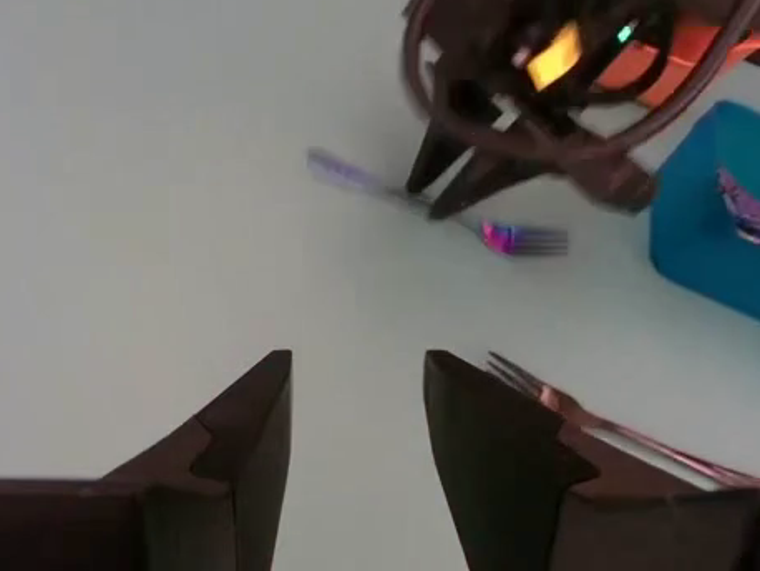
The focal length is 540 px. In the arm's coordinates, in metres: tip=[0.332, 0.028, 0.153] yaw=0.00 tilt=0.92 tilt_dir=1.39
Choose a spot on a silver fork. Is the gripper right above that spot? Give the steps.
Silver fork: at (651, 444)
Going straight down, the gripper lands at: (250, 504)
Gap right in the image ≈ 0.227 m
Gap up in the image ≈ 0.037 m
Image right, in the arm's axes = (cos(yaw), sin(yaw)) = (cos(0.00), sin(0.00)) = (1.000, 0.000)
Image up, in the arm's axes = (-sin(yaw), cos(yaw)) = (0.000, 1.000)
Move = gap right · image right + gap up · image up = 0.227 · (1.000, 0.000) + 0.037 · (0.000, 1.000) = (0.227, 0.037) m
Goal = tip + move = (0.332, 0.028) + (0.227, 0.037) = (0.559, 0.065) m
Length of the move = √(0.227² + 0.037²) = 0.230 m
Lined up (within 0.02 m)? 0.230 ≥ 0.02, so no
